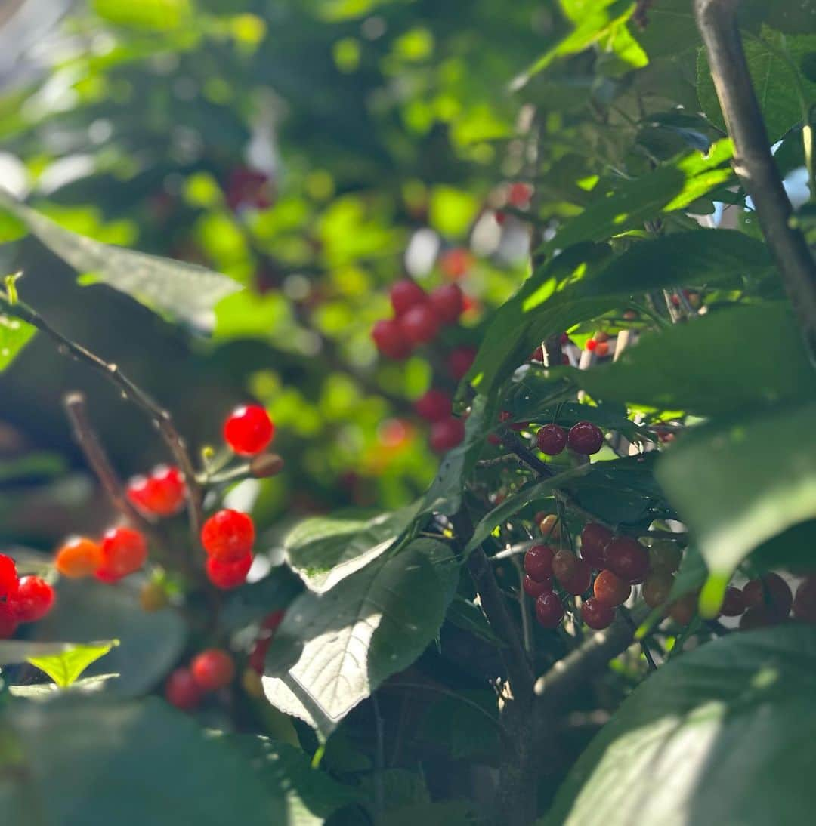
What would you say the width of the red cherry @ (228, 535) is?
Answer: 1.1 centimetres.
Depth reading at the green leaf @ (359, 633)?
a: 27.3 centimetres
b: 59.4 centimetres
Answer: a: 27.3 centimetres
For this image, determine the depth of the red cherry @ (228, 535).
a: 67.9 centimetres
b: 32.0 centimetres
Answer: b: 32.0 centimetres
